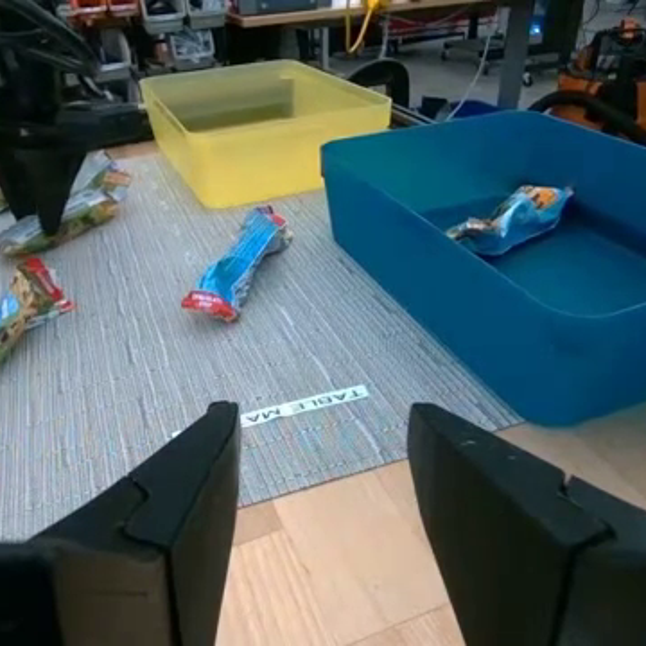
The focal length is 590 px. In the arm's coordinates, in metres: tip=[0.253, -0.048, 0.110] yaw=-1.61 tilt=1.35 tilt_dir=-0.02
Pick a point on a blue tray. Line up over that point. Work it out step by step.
Blue tray: pixel (576, 320)
Where the gripper would land: below the picture
Offset right in the picture ≈ 0.104 m
Offset up in the picture ≈ 0.110 m
Picture right, in the arm's axes = (cos(yaw), sin(yaw)) = (cos(-1.61), sin(-1.61)) = (-0.039, -0.999)
Picture up, in the arm's axes = (-sin(yaw), cos(yaw)) = (0.999, -0.039)
Move = offset right * picture right + offset up * picture up = 0.104 * (-0.039, -0.999) + 0.110 * (0.999, -0.039) = (0.106, -0.108) m
New position = tip + move = (0.253, -0.048) + (0.106, -0.108) = (0.359, -0.156) m
Distance to move = sqrt(0.106^2 + (-0.108)^2) = 0.151 m
Lined up to begin with (within 0.02 m)? 0.151 >= 0.02, so no
